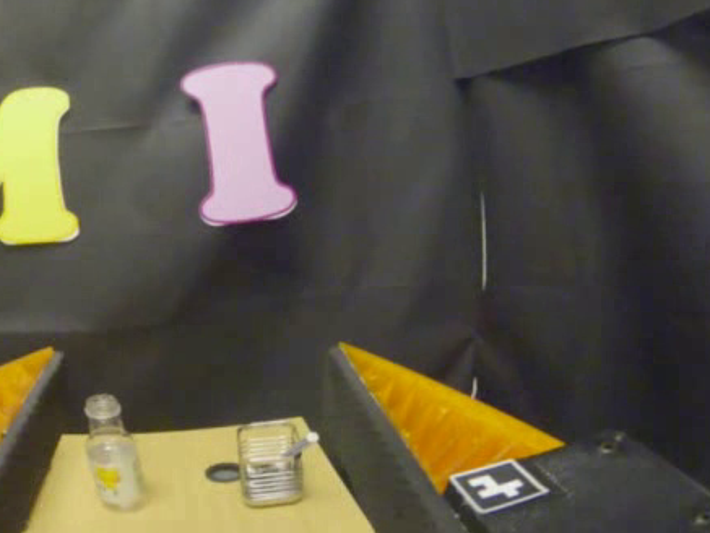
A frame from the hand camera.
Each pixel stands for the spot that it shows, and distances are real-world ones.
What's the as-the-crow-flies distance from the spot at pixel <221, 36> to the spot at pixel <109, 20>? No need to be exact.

Roughly 21 centimetres in a straight line.

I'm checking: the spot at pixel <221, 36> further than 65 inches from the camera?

No

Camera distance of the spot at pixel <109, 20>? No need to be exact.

The spot at pixel <109, 20> sits about 75 centimetres away.

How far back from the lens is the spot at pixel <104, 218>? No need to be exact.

81 centimetres from the camera.

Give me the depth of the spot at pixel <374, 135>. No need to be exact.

About 96 centimetres from the camera.

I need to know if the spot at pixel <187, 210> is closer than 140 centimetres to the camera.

Yes

